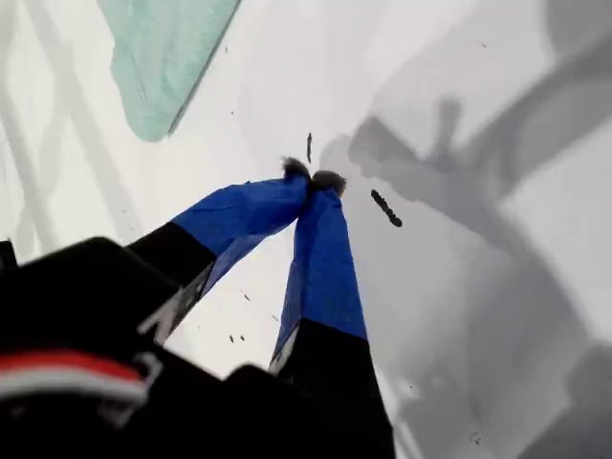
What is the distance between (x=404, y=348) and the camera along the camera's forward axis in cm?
20.0

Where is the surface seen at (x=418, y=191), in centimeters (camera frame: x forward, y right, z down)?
(18.7, 4.6, -1.5)

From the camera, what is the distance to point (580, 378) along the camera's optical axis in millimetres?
157

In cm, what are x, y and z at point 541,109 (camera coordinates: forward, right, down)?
(15.4, 7.7, -3.9)

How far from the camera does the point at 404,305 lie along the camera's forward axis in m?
0.198

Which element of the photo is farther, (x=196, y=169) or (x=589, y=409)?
(x=196, y=169)

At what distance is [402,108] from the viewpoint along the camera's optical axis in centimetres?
18.7

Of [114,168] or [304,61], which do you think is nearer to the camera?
[304,61]

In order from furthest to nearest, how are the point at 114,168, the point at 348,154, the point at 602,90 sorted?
the point at 114,168, the point at 348,154, the point at 602,90

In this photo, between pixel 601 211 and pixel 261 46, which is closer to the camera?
pixel 601 211

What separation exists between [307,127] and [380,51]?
0.048m

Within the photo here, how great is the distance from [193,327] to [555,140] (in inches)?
9.10

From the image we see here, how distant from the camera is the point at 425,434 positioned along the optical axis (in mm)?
199

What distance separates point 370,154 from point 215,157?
4.06 inches

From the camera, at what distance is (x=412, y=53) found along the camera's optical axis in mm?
181

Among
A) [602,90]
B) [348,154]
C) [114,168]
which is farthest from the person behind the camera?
[114,168]

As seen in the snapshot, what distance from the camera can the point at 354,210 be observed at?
0.684 feet

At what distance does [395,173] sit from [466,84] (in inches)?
1.67

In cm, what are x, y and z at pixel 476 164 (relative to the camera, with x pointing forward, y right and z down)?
(17.0, 6.3, -2.3)

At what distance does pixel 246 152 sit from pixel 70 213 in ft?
0.765

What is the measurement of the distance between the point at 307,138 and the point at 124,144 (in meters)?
0.167

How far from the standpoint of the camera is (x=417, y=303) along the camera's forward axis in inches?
7.61

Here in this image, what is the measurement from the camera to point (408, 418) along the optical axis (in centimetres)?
20.3
